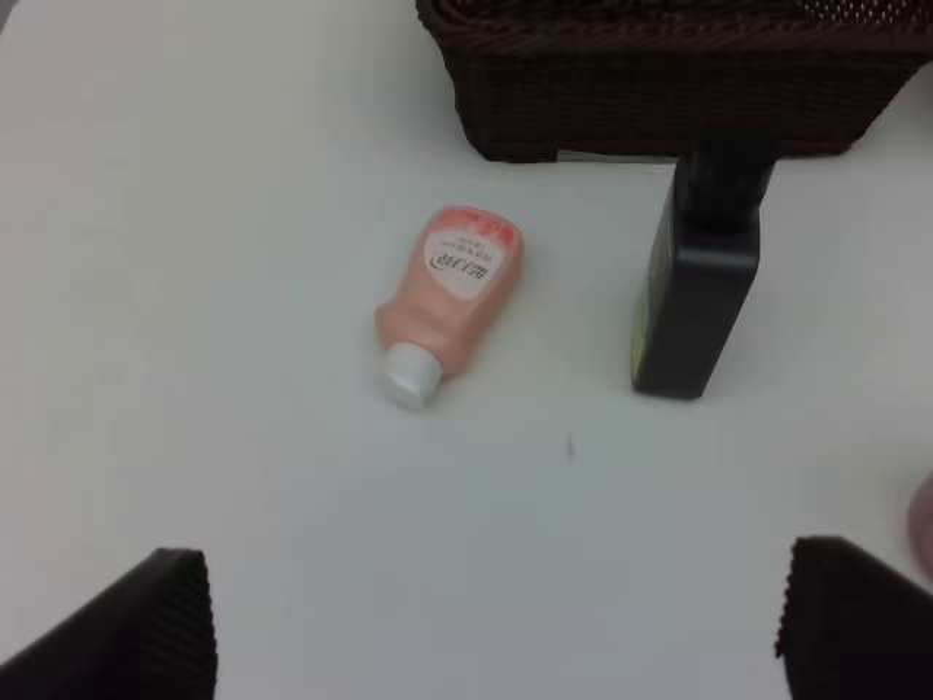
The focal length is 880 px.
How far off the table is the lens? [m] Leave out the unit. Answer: 0.365
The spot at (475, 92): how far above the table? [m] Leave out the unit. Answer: 0.054
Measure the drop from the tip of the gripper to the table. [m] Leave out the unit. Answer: 0.246
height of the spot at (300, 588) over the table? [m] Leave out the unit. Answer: 0.000
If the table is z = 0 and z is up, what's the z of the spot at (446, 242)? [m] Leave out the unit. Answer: 0.029
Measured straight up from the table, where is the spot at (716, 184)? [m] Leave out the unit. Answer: 0.131
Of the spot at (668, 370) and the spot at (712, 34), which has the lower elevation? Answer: spot at (668, 370)
